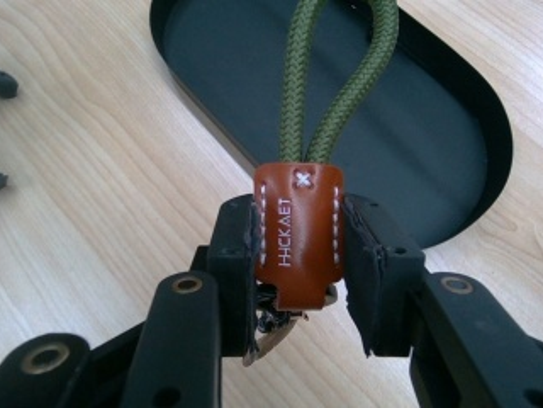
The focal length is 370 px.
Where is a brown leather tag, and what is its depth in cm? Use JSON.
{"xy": [296, 187], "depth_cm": 9.1}
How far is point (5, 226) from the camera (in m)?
0.28
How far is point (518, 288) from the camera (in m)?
0.24
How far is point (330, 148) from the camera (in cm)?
9.6
